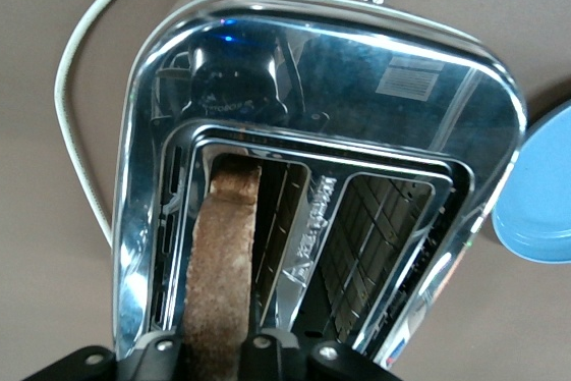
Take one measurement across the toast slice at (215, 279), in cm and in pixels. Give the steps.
True span ~ 2.0 cm
Edges: (187, 277), (250, 283)
Span in the image = sqrt((250 - 187)**2 + (283 - 277)**2) = 63 px
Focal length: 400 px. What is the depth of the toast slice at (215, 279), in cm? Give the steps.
Depth = focal length * true span / span in the image = 400 * 2.0 / 63 = 12.7 cm
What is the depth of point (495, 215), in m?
0.38
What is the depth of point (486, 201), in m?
0.16
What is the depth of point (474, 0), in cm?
29.5
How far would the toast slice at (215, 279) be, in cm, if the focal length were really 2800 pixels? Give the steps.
Depth = focal length * true span / span in the image = 2800 * 2.0 / 63 = 88.9 cm
